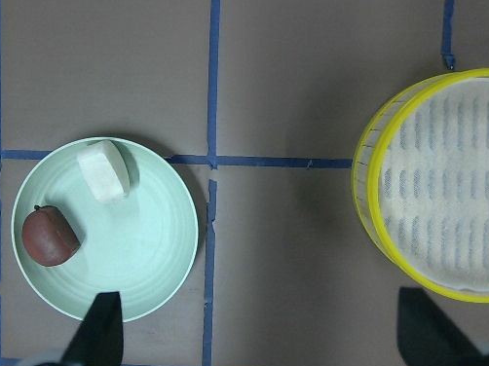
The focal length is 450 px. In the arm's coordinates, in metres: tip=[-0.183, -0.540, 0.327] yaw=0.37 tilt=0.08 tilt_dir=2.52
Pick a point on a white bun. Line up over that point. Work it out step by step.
White bun: pixel (104, 169)
Spot straight below the gripper: (247, 180)
Error right in the image ≈ -0.147 m
Error up in the image ≈ 0.016 m
Image right, in the arm's axes = (cos(yaw), sin(yaw)) = (cos(0.37), sin(0.37)) = (0.932, 0.362)
Image up, in the arm's axes = (-sin(yaw), cos(yaw)) = (-0.362, 0.932)
Move = error right · image right + error up · image up = -0.147 · (0.932, 0.362) + 0.016 · (-0.362, 0.932) = (-0.143, -0.038) m
Target = tip + move = (-0.183, -0.540) + (-0.143, -0.038) = (-0.326, -0.578) m
Distance to move = √((-0.143)² + (-0.038)²) = 0.148 m
Lined up before moving (within 0.02 m)? 0.148 ≥ 0.02, so no
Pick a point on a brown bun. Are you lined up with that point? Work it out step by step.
Brown bun: pixel (50, 236)
Spot straight below the gripper: (247, 180)
Error right in the image ≈ -0.206 m
Error up in the image ≈ -0.052 m
Image right, in the arm's axes = (cos(yaw), sin(yaw)) = (cos(0.37), sin(0.37)) = (0.932, 0.362)
Image up, in the arm's axes = (-sin(yaw), cos(yaw)) = (-0.362, 0.932)
Move = error right · image right + error up · image up = -0.206 · (0.932, 0.362) + (-0.052) · (-0.362, 0.932) = (-0.173, -0.123) m
Target = tip + move = (-0.183, -0.540) + (-0.173, -0.123) = (-0.356, -0.663) m
Distance to move = √((-0.173)² + (-0.123)²) = 0.212 m
Lined up (within 0.02 m)? 0.212 ≥ 0.02, so no
